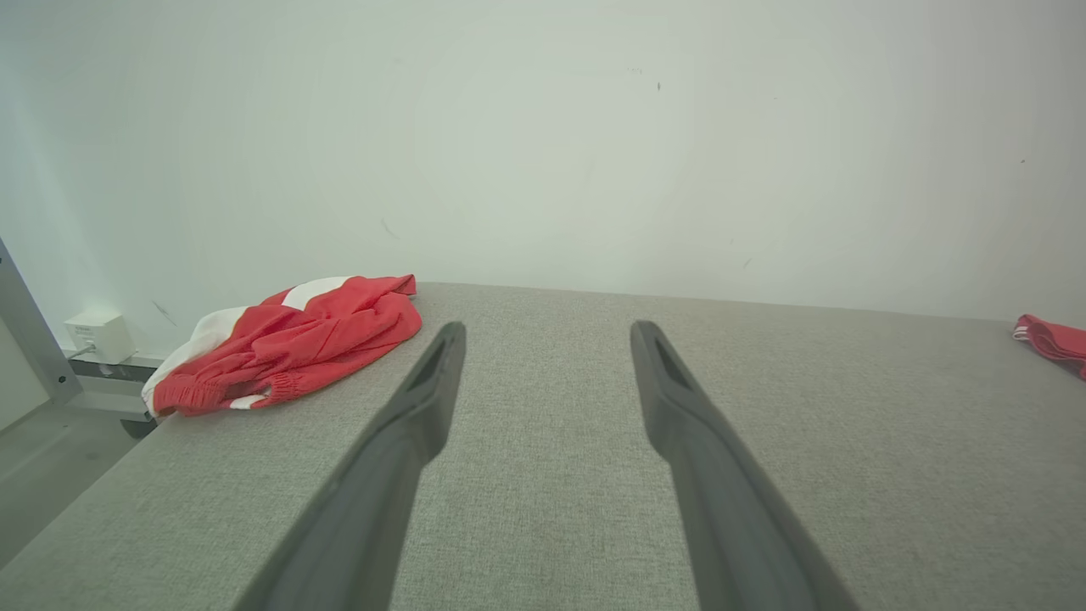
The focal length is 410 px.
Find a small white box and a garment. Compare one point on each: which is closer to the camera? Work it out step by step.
Small white box: pixel (96, 327), depth ≈ 73.6 cm
Garment: pixel (269, 350), depth ≈ 30.3 cm
Compare the depths: 30.3 < 73.6
Closer: garment
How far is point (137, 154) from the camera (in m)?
0.628
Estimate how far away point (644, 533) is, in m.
0.226
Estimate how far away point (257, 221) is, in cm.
66.3
